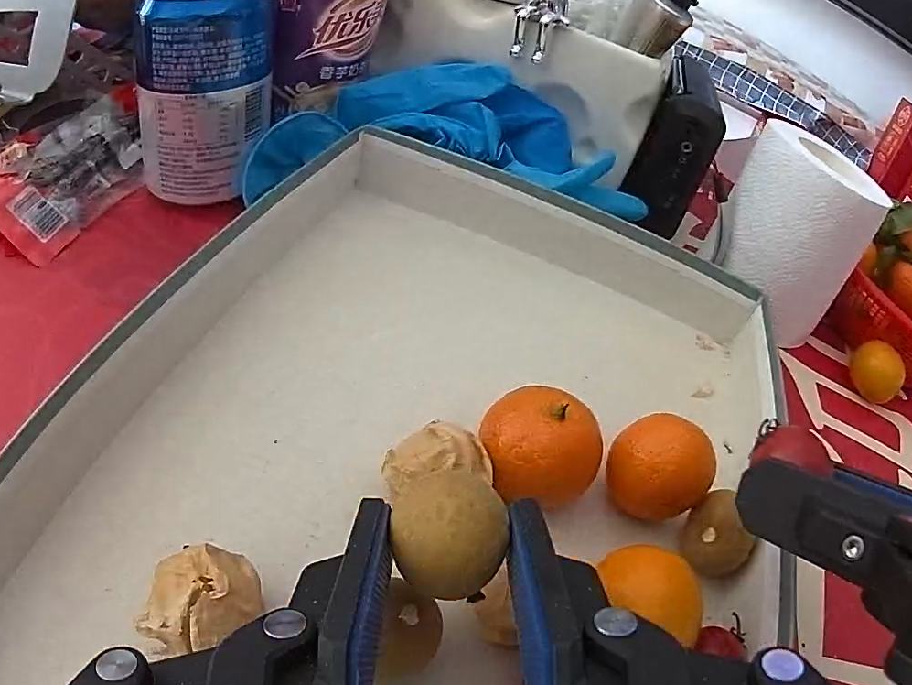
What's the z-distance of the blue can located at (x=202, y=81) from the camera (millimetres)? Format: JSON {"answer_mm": 192}
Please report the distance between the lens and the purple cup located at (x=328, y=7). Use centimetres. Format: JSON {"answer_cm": 21.3}
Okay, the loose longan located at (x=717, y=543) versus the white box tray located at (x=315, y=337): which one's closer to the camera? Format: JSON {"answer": "loose longan"}
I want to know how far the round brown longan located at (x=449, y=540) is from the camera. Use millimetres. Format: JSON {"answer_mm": 103}
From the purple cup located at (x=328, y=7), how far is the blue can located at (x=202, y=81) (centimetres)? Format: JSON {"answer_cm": 6.9}
